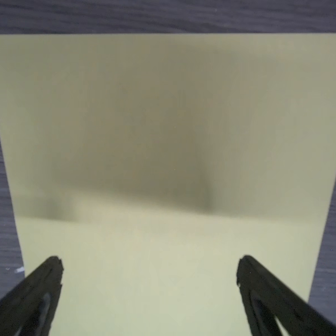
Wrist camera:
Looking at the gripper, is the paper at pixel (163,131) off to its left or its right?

right

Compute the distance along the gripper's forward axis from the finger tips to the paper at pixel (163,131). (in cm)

4.0 centimeters

